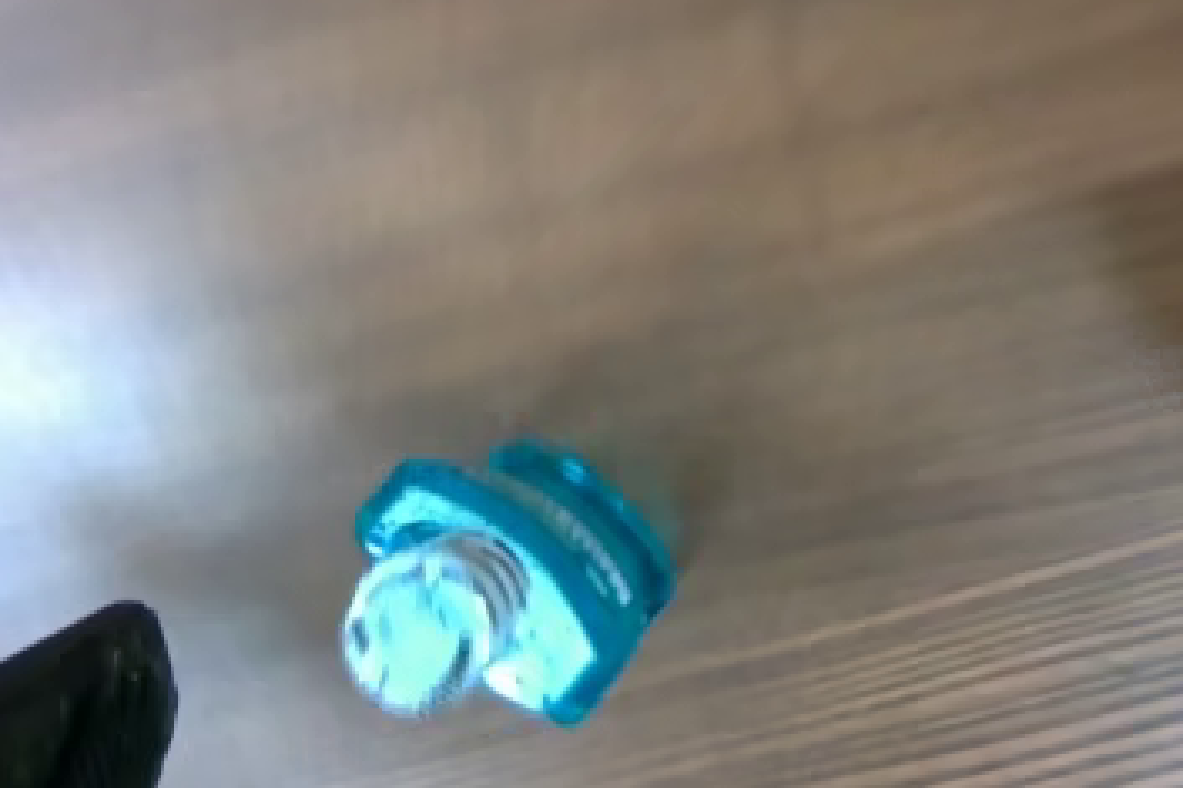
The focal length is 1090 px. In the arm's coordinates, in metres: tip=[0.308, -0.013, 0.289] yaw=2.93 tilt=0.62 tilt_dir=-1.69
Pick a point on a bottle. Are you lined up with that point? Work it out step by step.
Bottle: pixel (514, 595)
Where the gripper would land if lowered vertically: (748, 519)
Error right in the picture ≈ -0.049 m
Error up in the picture ≈ -0.011 m
Picture right, in the arm's axes = (cos(yaw), sin(yaw)) = (cos(2.93), sin(2.93)) = (-0.978, 0.210)
Picture up, in the arm's axes = (-sin(yaw), cos(yaw)) = (-0.210, -0.978)
Move = error right · picture right + error up · picture up = -0.049 · (-0.978, 0.210) + (-0.011) · (-0.210, -0.978) = (0.050, 0.000) m
Goal = tip + move = (0.308, -0.013) + (0.050, 0.000) = (0.358, -0.013) m
Length of the move = √(0.050² + 0.000²) = 0.050 m
Lined up (within 0.02 m)? 0.050 ≥ 0.02, so no
